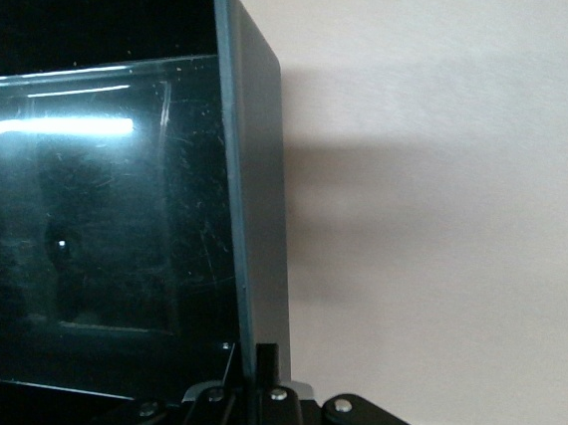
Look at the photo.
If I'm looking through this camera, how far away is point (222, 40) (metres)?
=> About 0.102 m.
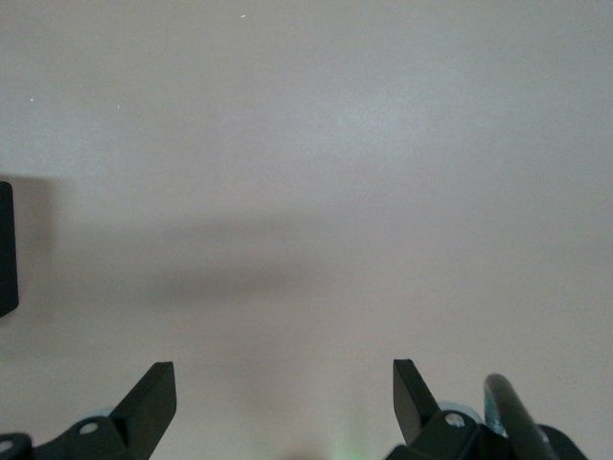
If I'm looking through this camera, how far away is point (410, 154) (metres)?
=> About 0.596 m.
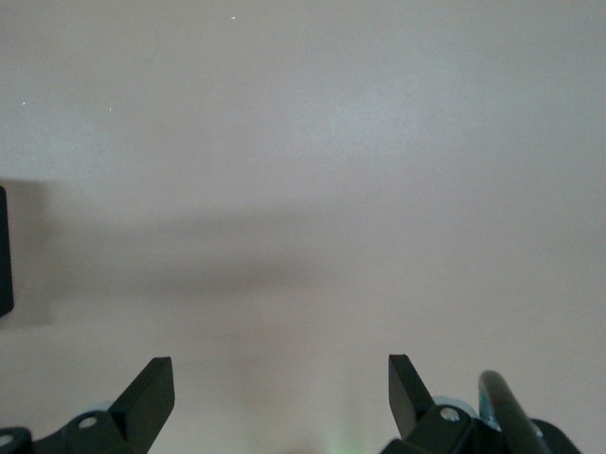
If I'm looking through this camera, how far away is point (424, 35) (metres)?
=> About 0.556 m.
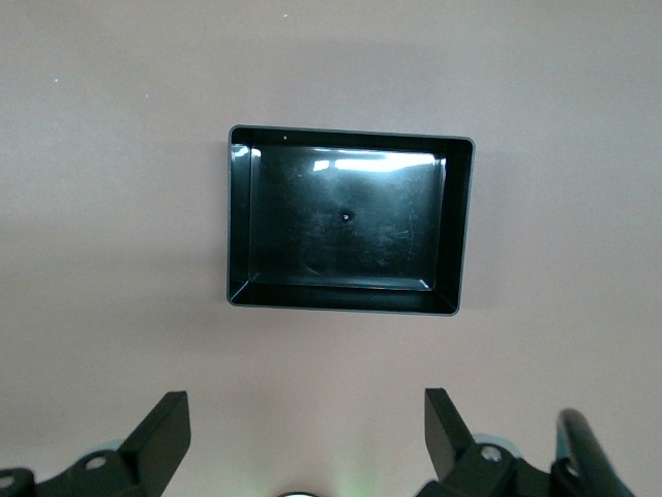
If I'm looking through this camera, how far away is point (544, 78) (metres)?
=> About 0.604 m.
